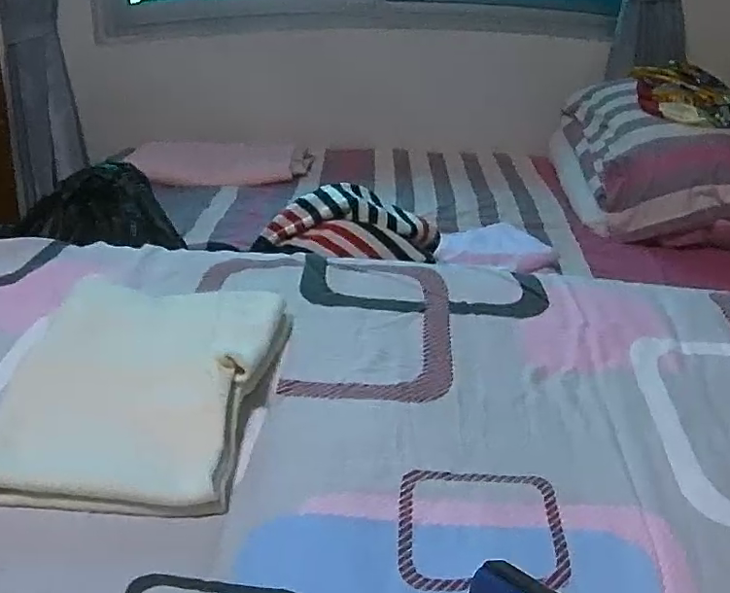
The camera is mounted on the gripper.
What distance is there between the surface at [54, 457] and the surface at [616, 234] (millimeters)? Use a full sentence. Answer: A straight line from the surface at [54, 457] to the surface at [616, 234] would be 1407 mm long.
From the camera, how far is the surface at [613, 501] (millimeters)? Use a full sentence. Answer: The camera is separated from the surface at [613, 501] by 454 mm.
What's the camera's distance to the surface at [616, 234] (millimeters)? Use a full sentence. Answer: Measured from the camera, the surface at [616, 234] is 1582 mm away.
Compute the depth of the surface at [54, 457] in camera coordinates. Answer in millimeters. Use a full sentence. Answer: The picture puts the surface at [54, 457] at a depth of 441 mm.
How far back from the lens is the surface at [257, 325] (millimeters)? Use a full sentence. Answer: The camera is separated from the surface at [257, 325] by 589 mm.
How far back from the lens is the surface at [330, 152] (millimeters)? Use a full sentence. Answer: The surface at [330, 152] has a depth from the camera of 2151 mm.
